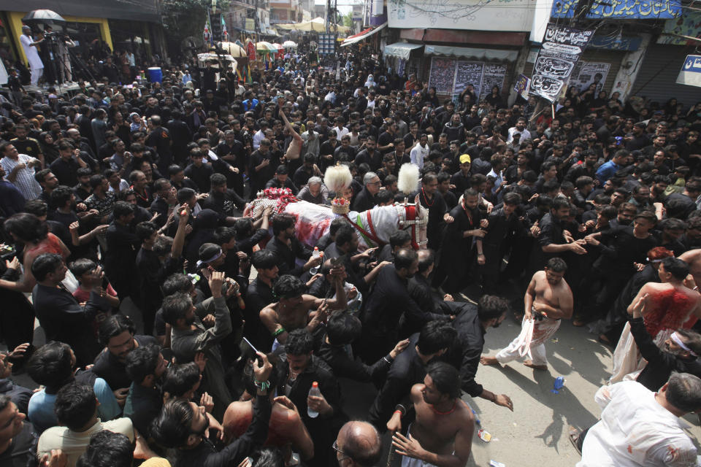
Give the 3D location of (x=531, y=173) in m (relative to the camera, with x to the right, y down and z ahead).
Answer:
(2.88, -0.96, 5.91)

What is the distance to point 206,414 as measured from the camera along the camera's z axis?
91.1 inches

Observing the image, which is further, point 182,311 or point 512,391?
point 512,391

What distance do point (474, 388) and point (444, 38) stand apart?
1566 centimetres

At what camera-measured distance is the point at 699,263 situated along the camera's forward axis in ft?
12.9

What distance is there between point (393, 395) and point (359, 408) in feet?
4.03

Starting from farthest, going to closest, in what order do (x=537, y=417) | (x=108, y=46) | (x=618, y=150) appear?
1. (x=108, y=46)
2. (x=618, y=150)
3. (x=537, y=417)

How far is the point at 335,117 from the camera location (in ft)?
32.2

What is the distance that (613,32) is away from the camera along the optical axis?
1171cm

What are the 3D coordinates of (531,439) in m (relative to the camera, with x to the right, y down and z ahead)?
(1.72, 1.96, 3.53)

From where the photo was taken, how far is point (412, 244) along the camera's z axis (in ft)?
14.6

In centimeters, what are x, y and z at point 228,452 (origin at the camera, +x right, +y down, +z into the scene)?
(-66, 120, 202)

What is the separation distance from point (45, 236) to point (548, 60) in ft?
37.8

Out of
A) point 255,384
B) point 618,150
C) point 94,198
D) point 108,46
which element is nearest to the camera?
point 255,384

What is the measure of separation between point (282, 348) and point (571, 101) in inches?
494

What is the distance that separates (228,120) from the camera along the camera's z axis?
8570 mm

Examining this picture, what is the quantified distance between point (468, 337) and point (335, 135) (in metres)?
5.62

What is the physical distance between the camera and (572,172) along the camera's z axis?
6.79 metres

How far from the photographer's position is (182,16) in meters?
26.0

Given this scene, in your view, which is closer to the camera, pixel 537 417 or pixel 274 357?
pixel 274 357

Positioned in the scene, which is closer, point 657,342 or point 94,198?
point 657,342

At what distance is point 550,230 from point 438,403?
3.31 meters

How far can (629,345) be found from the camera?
3.84m
